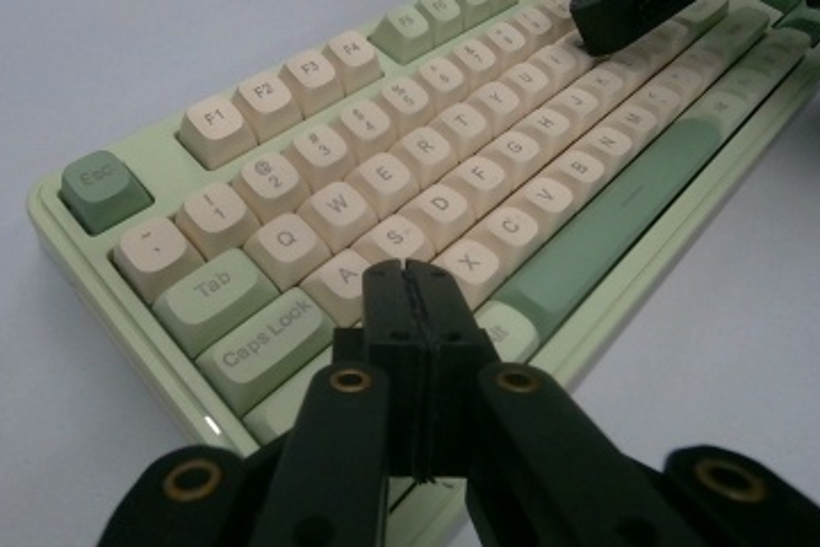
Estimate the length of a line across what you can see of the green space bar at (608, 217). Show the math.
Actual size ≈ 1.6 cm
Edge pixels: (593, 204), (634, 240)
Apparent size = sqrt((634 - 593)^2 + (240 - 204)^2) = 55 px
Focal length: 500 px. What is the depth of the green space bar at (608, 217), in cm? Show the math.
Distance from the camera = focal length * actual size / apparent size = 500 * 1.6 / 55 = 14.5 cm
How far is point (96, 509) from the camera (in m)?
0.12
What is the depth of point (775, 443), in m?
0.14
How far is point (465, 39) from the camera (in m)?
0.20
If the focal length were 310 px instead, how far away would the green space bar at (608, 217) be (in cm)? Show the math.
Distance from the camera = focal length * actual size / apparent size = 310 * 1.6 / 55 = 9.0 cm
